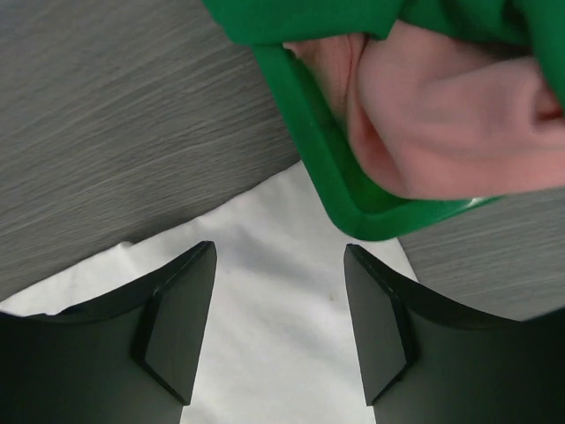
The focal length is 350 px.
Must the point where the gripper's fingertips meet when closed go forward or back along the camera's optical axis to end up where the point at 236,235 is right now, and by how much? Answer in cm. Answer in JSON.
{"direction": "forward", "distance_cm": 6.5}

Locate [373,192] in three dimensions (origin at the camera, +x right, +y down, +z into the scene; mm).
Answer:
(35, -8, 136)

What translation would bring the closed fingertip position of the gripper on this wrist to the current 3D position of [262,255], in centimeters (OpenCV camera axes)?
(-1.0, 0.9, 6.4)

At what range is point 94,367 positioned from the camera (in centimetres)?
6.0

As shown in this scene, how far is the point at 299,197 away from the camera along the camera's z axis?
0.200 m

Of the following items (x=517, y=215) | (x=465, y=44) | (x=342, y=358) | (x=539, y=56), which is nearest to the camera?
(x=539, y=56)

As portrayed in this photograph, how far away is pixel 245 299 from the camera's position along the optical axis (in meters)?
0.223

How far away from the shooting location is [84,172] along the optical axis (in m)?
0.230

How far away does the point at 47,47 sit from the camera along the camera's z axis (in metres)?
0.216

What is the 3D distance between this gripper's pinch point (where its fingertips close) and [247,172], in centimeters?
7.1

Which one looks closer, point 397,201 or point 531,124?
point 531,124

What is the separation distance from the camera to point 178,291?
0.105 m

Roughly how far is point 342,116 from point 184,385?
0.111 meters

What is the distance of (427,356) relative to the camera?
6.8 centimetres

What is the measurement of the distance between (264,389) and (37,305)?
0.187m

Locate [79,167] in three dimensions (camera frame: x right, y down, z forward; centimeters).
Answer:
(-13.8, -3.0, 23.0)

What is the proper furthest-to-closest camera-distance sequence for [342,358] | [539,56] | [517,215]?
[342,358] > [517,215] > [539,56]

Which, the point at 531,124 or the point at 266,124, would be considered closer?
the point at 531,124

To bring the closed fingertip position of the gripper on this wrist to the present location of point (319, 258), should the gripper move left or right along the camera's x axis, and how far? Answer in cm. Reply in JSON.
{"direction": "right", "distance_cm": 2.4}

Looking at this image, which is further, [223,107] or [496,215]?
[223,107]

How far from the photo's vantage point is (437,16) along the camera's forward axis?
4.55 inches

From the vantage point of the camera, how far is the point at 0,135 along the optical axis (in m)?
0.239

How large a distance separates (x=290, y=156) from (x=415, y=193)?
0.091 metres

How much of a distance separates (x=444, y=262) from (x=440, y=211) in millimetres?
77

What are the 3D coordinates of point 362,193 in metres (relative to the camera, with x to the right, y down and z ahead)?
(0.031, -0.007, 0.135)

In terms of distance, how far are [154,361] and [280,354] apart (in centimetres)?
15.4

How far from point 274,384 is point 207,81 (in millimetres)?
198
